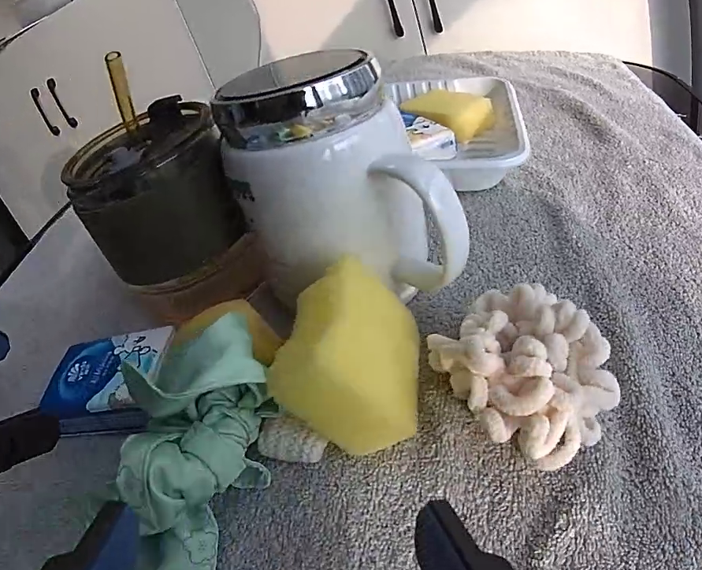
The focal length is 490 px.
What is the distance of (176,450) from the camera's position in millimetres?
145

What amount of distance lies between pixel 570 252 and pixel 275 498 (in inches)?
7.78

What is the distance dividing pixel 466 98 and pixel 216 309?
0.293 m

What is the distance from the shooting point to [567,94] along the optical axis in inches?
16.90

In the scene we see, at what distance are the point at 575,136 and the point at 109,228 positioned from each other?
0.357m

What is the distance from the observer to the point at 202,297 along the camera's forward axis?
0.253 meters

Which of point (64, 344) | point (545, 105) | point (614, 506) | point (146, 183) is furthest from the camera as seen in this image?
point (545, 105)

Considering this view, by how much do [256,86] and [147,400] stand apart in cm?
13.6

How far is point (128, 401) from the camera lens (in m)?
0.195

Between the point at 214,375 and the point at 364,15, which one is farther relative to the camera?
the point at 364,15

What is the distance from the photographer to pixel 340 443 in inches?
6.64

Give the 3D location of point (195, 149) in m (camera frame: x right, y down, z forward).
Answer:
(-0.070, -0.066, 0.214)

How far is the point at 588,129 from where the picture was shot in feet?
1.215

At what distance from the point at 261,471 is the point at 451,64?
570 millimetres

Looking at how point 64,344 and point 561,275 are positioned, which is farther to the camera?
point 64,344

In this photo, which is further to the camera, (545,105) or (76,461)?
(545,105)

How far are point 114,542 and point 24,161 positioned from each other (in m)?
1.246

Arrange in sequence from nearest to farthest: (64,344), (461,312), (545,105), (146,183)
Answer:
(146,183), (461,312), (64,344), (545,105)

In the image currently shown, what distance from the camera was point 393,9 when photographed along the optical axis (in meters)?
0.673

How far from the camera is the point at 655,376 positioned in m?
0.178

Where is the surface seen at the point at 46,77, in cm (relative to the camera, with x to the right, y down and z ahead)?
(-62.0, -49.0, 82.9)

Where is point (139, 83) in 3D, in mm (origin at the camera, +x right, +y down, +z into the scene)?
(-389, -418, 831)

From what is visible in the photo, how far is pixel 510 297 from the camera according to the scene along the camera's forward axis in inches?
7.53
